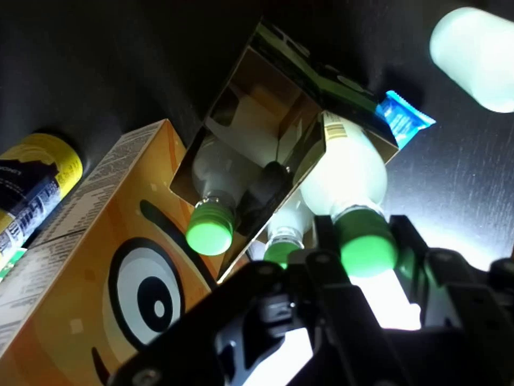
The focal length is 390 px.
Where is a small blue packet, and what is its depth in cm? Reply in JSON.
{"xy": [402, 118], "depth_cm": 33.9}
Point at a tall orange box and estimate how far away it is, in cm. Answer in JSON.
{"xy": [145, 290], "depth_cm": 24.1}
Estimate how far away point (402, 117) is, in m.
0.339
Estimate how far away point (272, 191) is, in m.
0.237
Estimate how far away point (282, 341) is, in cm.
12.3
